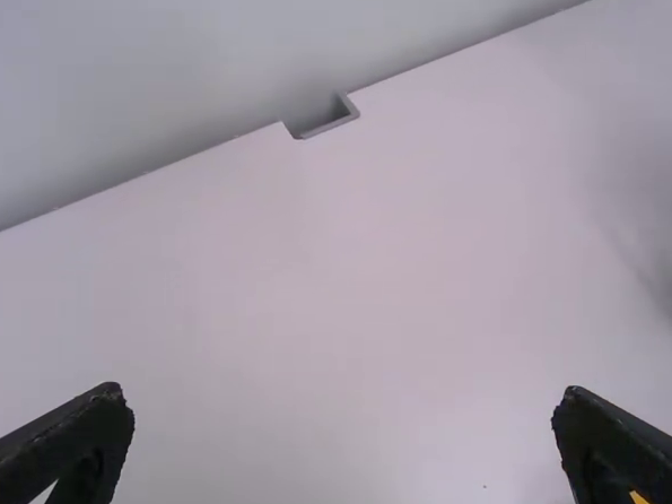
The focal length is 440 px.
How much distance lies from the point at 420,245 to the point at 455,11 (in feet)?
0.84

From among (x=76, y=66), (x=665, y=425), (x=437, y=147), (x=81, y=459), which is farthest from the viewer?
(x=437, y=147)

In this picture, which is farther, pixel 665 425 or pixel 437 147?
pixel 437 147

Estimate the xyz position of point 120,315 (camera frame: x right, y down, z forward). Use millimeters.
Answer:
(-152, 45, 310)

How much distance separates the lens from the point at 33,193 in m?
0.36

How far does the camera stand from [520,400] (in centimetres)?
27.9

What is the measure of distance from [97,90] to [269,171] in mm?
139

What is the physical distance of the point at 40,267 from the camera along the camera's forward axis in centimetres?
32.9

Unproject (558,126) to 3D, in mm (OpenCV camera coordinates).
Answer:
(199, -113, 390)

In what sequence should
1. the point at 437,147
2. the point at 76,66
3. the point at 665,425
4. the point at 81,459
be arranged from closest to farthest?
1. the point at 81,459
2. the point at 665,425
3. the point at 76,66
4. the point at 437,147

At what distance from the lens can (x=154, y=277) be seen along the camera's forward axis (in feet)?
1.06

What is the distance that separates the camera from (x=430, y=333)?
0.30 meters

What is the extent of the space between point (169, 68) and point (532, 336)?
1.083 feet

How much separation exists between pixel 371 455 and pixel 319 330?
0.280 feet

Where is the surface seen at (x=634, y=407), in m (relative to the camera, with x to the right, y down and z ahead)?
(0.189, 0.098, 0.276)

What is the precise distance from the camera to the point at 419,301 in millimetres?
312

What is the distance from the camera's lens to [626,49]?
43.8 centimetres

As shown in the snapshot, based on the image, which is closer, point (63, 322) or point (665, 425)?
point (665, 425)

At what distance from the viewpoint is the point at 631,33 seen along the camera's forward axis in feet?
1.48

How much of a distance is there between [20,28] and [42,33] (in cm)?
1.1

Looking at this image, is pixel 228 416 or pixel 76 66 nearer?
pixel 228 416

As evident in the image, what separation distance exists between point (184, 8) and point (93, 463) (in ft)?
1.03

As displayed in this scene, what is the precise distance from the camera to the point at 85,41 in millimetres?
293
